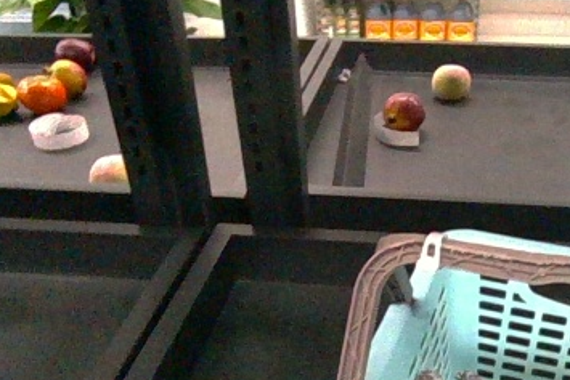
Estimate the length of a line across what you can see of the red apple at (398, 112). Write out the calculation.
Physical span ≈ 7.6 cm
Edges: (382, 112), (424, 112)
Apparent span = 424 - 382 = 42 px
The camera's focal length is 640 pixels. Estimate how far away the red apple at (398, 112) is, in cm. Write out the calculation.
Depth = focal length * physical span / apparent span = 640 * 7.6 / 42 = 115.8 cm
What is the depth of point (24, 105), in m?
1.26
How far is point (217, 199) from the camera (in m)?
0.86
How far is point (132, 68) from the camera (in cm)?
69.4
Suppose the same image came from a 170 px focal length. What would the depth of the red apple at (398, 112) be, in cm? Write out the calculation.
Depth = focal length * physical span / apparent span = 170 * 7.6 / 42 = 30.8 cm
